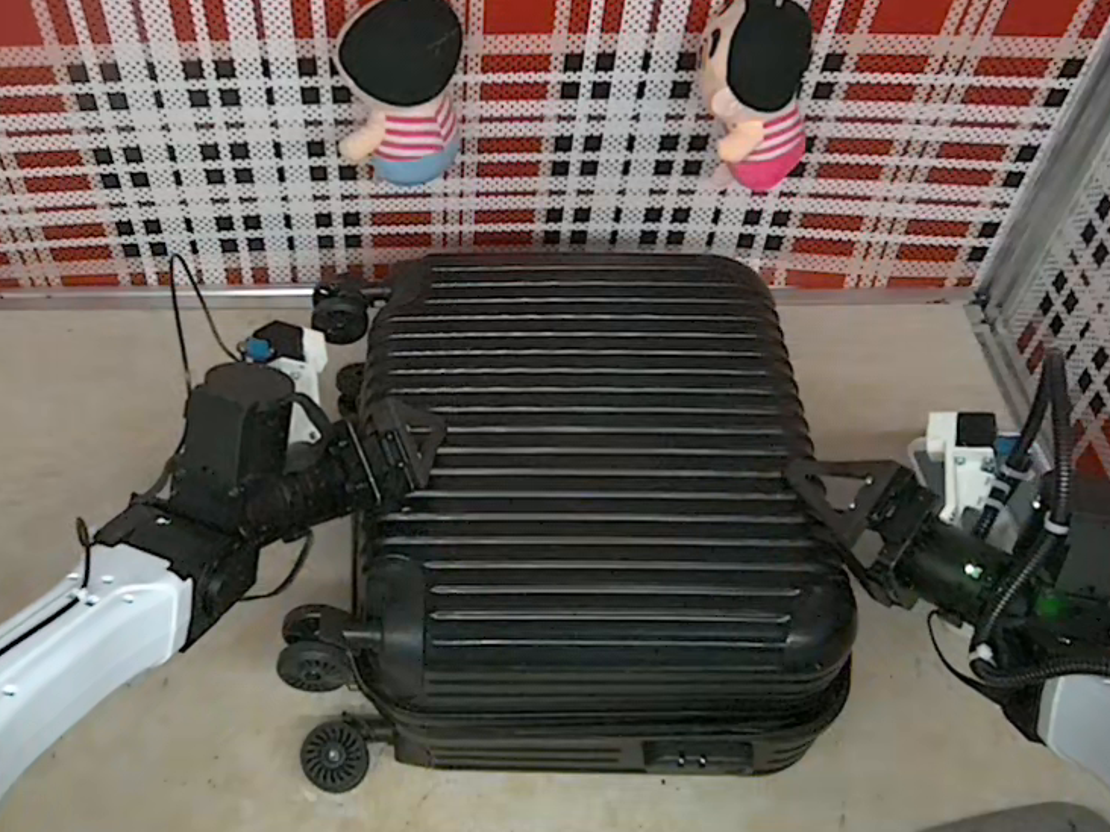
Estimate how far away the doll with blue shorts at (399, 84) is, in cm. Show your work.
Actual size ≈ 9.8 cm
Edges: (343, 84), (455, 84)
Size in the image = 455 - 343 = 112 px
Focal length ≈ 1110 px
Depth = focal length · actual size / size in the image = 1110 · 9.8 / 112 = 97.1 cm
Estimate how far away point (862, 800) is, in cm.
87.9
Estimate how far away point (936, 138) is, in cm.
113.6
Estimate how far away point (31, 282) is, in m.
1.279
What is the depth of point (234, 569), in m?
0.658
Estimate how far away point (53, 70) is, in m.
1.062
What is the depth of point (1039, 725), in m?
0.652
